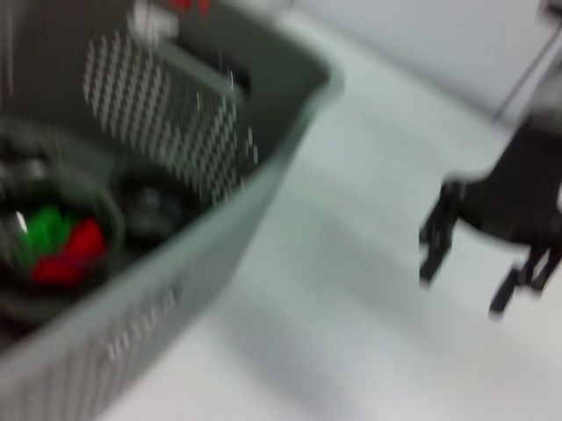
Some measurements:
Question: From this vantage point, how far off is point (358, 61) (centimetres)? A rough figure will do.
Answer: Around 80 centimetres.

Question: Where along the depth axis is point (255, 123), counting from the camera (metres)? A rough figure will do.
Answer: Its depth is about 0.39 metres.

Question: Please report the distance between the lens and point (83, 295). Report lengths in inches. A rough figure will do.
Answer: Looks like 13 inches.

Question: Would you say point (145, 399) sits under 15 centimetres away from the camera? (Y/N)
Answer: N.

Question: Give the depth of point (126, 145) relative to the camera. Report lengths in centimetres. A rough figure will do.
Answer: Looks like 47 centimetres.

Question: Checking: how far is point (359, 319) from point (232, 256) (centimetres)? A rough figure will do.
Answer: Somewhere around 14 centimetres.

